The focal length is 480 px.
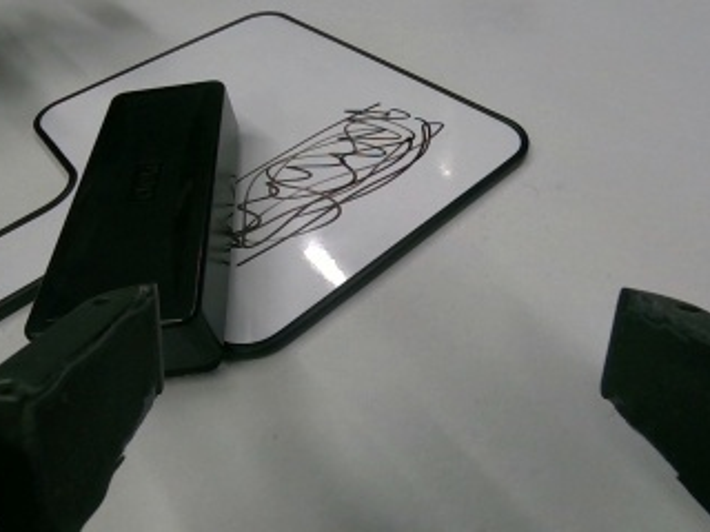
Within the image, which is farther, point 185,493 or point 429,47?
point 429,47

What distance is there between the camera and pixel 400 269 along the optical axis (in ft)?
0.56

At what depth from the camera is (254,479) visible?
13.0 centimetres

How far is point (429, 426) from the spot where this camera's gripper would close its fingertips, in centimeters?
4.9

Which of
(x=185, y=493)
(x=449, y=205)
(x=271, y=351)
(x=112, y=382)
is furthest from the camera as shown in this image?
(x=449, y=205)

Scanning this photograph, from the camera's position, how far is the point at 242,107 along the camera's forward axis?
24.0 cm

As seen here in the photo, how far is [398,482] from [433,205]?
0.10 meters

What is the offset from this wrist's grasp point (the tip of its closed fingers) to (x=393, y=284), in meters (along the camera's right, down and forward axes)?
(0.010, 0.000, 0.056)

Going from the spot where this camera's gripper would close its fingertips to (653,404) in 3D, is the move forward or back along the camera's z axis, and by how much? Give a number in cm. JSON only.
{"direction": "back", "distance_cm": 3.2}

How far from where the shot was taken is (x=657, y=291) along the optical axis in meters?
0.16

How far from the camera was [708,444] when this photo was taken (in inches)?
2.83

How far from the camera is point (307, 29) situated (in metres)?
0.29

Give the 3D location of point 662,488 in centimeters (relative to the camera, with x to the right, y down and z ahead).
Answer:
(7.7, 5.6, 12.4)

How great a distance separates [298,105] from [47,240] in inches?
5.06

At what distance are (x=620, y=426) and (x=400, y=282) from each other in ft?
0.25

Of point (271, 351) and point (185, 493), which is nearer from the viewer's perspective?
point (185, 493)

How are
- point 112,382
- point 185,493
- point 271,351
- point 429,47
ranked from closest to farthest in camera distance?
1. point 112,382
2. point 185,493
3. point 271,351
4. point 429,47

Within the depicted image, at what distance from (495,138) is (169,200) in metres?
0.14

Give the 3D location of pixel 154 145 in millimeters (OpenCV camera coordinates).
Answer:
(-75, -45, 176)

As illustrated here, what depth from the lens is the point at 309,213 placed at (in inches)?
7.46

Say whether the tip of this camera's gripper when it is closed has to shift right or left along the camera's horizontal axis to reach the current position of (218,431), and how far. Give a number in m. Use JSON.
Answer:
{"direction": "left", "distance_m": 0.043}

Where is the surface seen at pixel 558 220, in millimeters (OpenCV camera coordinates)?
(76, -17, 184)

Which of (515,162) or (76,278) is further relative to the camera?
(515,162)

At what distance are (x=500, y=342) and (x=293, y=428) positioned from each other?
0.07 m

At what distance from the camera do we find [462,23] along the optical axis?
0.941 ft

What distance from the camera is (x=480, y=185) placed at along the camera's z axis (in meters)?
0.19

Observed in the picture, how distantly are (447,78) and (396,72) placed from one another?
0.03m
